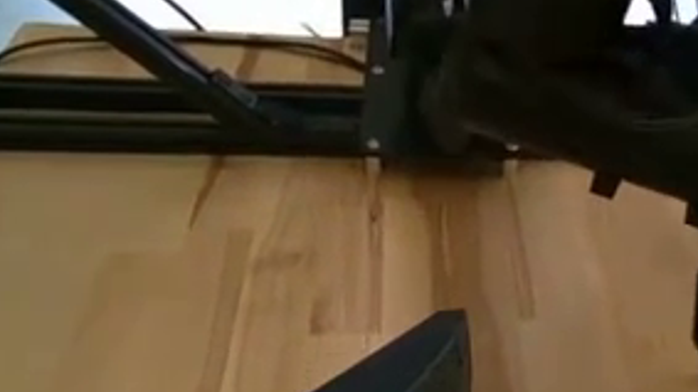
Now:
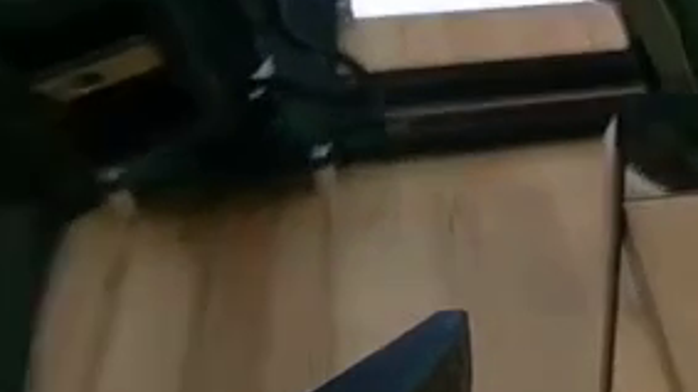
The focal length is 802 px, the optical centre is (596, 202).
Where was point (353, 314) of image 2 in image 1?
[540, 259]
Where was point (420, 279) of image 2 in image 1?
[581, 242]
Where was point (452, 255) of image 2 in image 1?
[601, 229]
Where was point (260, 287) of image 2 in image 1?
[474, 233]
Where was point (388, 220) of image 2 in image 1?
[555, 200]
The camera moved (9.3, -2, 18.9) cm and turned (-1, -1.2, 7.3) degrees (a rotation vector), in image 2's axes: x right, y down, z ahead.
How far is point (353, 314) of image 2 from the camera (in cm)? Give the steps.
Match in image 1: (540, 259)
Lens distortion: small
Without the rotation = (540, 259) rotated by (1, 1.2, -7.3) degrees = (564, 250)
Parallax in x = 564 - 353 = 211 px
Pixels from centre = 564 - 596 = -32 px
Depth = (focal length * move right - pixels from centre * move ahead) / parallax = (802 * 9.3 - (-32) * 18.9) / 211 = (7458.6 - (-604.8)) / 211 = 8063.4 / 211 = 38.2 cm
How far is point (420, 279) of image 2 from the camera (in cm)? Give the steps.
Match in image 1: (581, 242)
Lens distortion: small
Without the rotation = (581, 242) rotated by (1, 1.2, -7.3) degrees = (602, 229)
Parallax in x = 602 - 420 = 182 px
Pixels from centre = 602 - 596 = 6 px
Depth = (focal length * move right - pixels from centre * move ahead) / parallax = (802 * 9.3 - 6 * 18.9) / 182 = (7458.6 - 113.4) / 182 = 7345.2 / 182 = 40.4 cm
